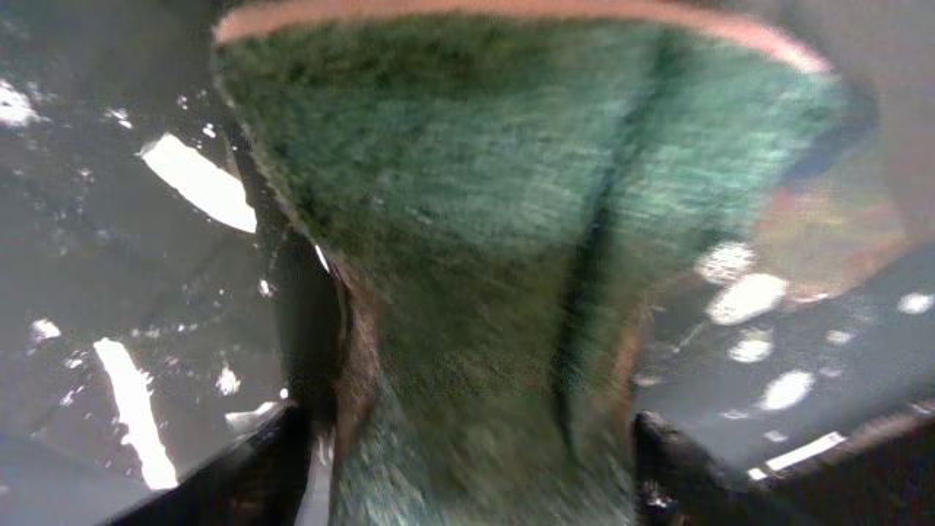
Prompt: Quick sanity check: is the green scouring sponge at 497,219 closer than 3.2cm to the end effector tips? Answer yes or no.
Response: no

